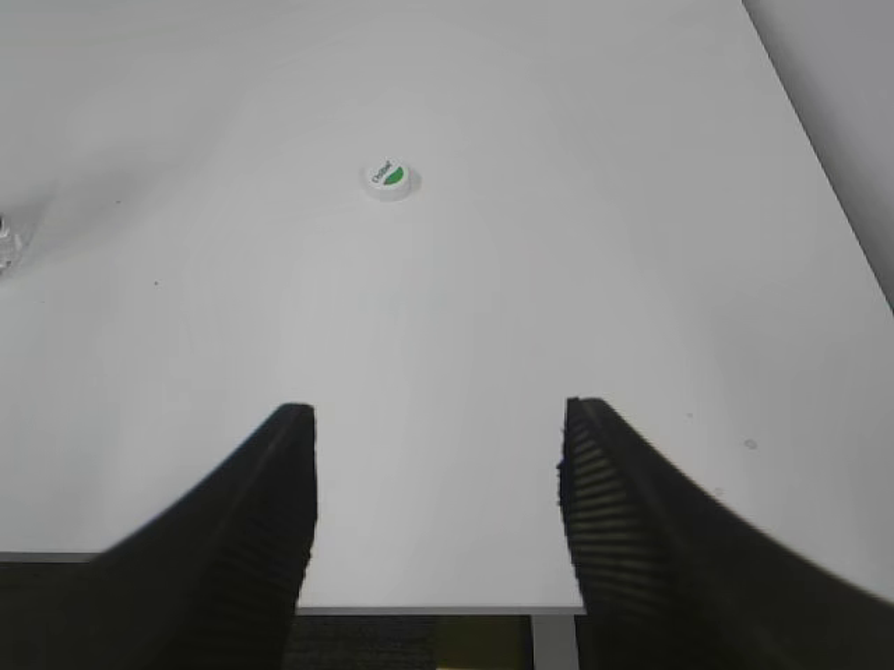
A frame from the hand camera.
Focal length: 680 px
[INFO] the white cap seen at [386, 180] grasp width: 3 centimetres
